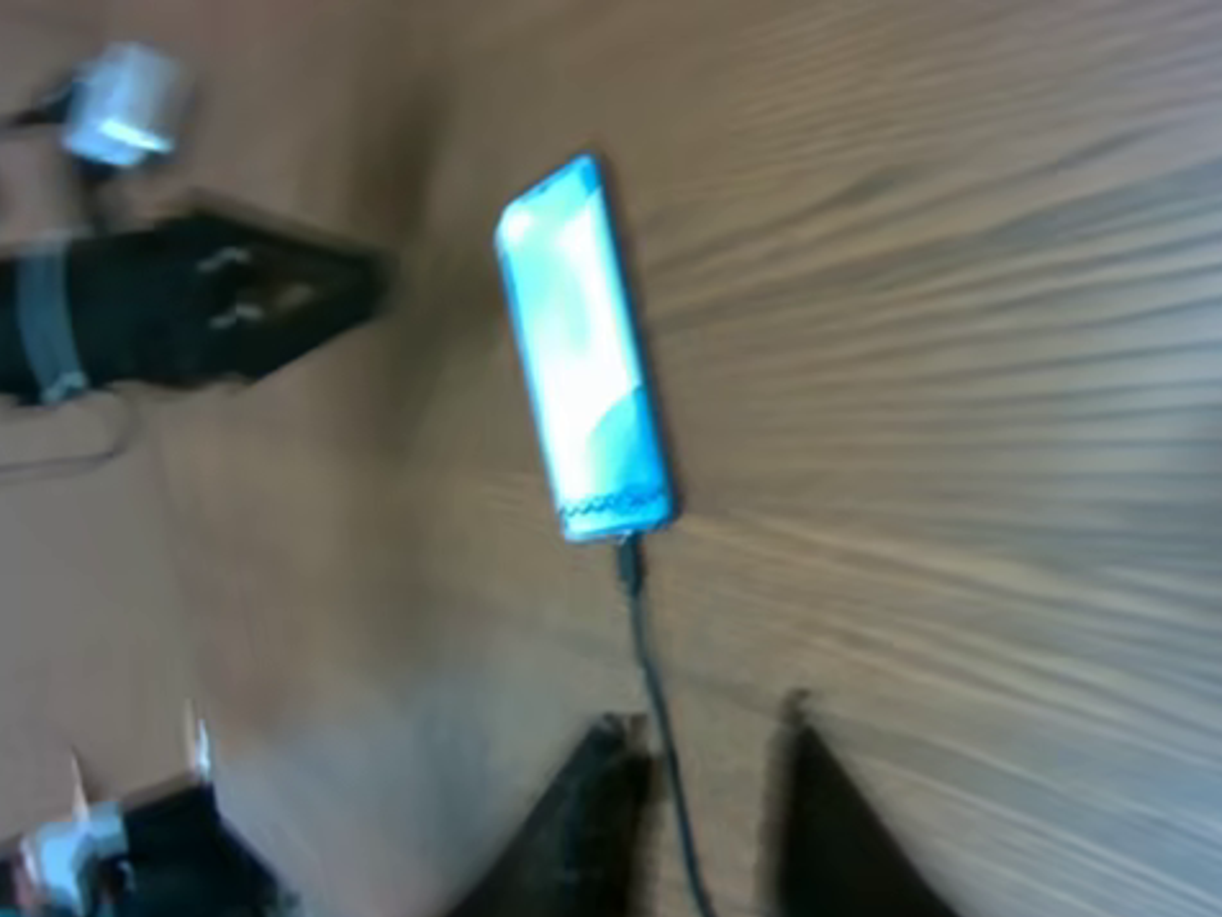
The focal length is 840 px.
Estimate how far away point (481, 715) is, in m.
0.48
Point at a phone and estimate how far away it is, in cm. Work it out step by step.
Pixel: (555, 232)
Endpoints: (542, 182), (623, 535)
Size in pixels = √((623 - 542)² + (535 - 182)²) = 362 px
Real size ≈ 15.8 cm
Depth = focal length × real size / size in pixels = 840 × 15.8 / 362 = 36.7 cm
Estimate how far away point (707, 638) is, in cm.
35.1
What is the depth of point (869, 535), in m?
0.29
